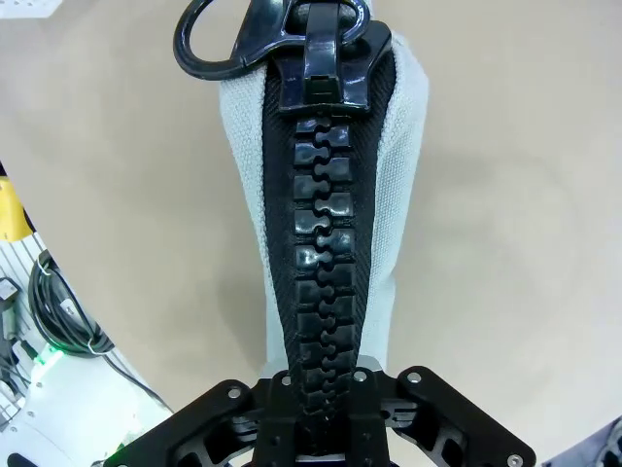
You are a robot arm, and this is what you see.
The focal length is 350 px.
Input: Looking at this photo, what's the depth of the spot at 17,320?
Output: 16 inches
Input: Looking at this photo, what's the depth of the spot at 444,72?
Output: 6 inches
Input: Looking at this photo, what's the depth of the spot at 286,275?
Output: 3 inches
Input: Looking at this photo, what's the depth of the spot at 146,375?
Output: 9 inches
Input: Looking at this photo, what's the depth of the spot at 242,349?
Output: 8 inches
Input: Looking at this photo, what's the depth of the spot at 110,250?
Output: 8 inches
